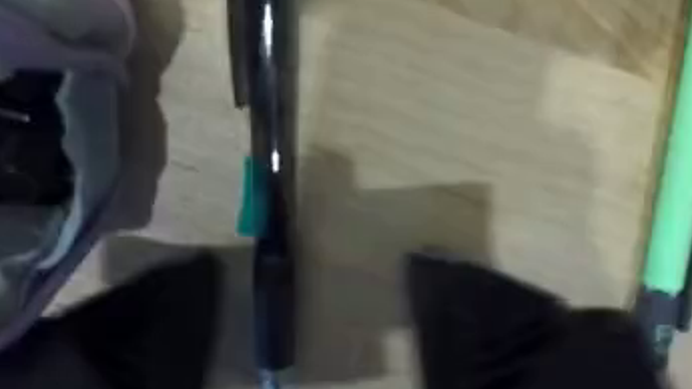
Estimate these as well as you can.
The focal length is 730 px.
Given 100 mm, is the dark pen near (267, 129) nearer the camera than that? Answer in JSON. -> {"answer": false}
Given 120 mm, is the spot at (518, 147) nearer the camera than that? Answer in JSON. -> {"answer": false}
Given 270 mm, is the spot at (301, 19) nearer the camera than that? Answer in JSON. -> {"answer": true}
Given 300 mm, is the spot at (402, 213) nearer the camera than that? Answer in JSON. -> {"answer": true}
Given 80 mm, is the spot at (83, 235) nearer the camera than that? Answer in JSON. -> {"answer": false}
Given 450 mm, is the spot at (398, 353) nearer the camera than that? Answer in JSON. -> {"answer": true}
